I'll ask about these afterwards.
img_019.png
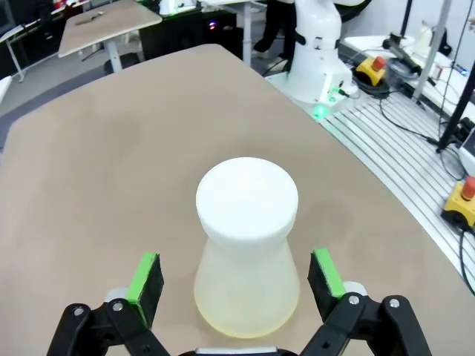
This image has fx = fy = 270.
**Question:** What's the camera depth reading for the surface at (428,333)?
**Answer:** 21.0 cm.

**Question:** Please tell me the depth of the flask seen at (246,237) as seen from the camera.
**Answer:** 11.7 cm.

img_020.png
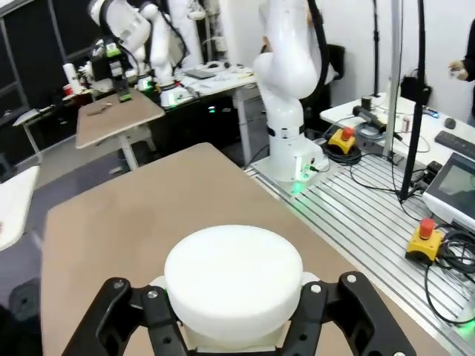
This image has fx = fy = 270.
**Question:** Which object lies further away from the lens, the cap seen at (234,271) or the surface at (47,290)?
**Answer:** The surface at (47,290).

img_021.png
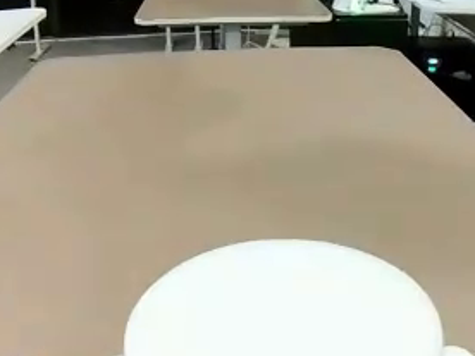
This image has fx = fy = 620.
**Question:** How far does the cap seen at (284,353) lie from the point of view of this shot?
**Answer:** 9.3 cm.

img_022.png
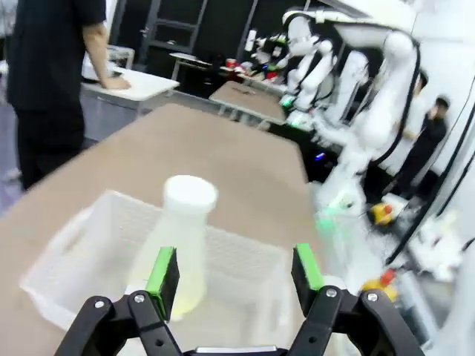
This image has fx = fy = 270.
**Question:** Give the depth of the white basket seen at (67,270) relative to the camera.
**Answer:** 28.4 cm.

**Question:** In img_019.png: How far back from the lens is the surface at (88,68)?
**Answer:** 244.0 cm.

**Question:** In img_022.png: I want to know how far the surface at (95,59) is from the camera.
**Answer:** 91.4 cm.

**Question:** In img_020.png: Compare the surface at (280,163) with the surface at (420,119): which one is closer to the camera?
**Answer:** The surface at (420,119).

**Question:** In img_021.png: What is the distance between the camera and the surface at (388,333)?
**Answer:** 9.5 cm.

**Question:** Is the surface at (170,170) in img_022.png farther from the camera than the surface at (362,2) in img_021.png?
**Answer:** No.

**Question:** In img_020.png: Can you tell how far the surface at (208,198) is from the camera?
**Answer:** 64.8 cm.

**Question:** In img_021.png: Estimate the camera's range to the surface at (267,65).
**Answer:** 91.1 cm.

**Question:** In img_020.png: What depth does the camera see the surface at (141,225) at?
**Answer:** 60.1 cm.

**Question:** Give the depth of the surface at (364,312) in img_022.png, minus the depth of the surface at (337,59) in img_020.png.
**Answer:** -222.2 cm.

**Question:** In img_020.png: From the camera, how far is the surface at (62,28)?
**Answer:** 272.7 cm.

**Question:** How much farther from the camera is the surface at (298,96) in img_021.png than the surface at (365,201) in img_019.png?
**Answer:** 45.1 cm.

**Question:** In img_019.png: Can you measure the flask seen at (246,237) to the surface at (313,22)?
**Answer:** 59.2 cm.

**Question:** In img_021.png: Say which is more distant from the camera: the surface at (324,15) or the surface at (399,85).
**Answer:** The surface at (324,15).

